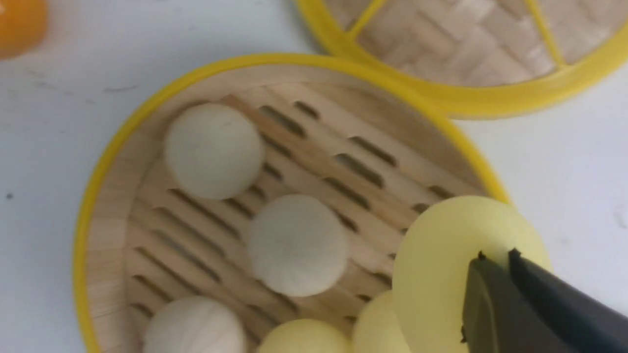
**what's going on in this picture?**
a dark gripper is holding a pale yellow round object over a yellow-rimmed steamer-style basket with white and yellow round pieces in it, next to another yellow-rimmed woven item on a light surface.

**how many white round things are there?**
three

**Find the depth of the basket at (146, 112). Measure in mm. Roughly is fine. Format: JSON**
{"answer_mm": 235}

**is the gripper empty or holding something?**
holding something

